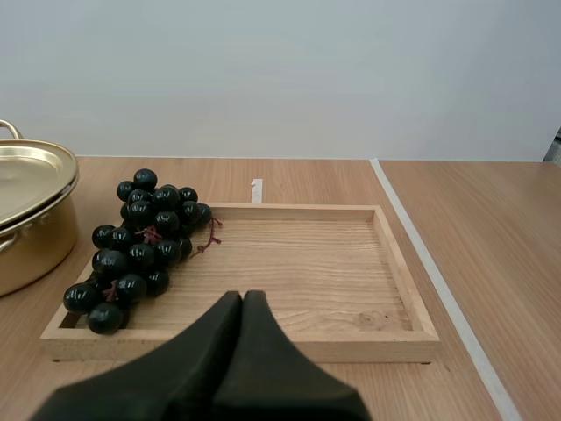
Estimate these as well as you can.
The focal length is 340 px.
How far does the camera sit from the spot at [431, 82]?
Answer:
Looks like 16.8 inches.
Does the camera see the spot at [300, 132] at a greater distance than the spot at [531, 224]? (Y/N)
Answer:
Y
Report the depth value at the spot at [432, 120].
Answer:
It's about 18.0 inches away.
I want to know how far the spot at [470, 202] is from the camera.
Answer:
Approximately 15.9 inches.
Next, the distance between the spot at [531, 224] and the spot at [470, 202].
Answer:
It comes to 2.6 inches.
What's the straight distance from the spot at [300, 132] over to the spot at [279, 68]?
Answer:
About 3.5 inches apart.
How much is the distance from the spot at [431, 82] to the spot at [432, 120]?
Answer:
It's about 2.1 inches.
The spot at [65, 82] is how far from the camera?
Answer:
The depth is 16.3 inches.
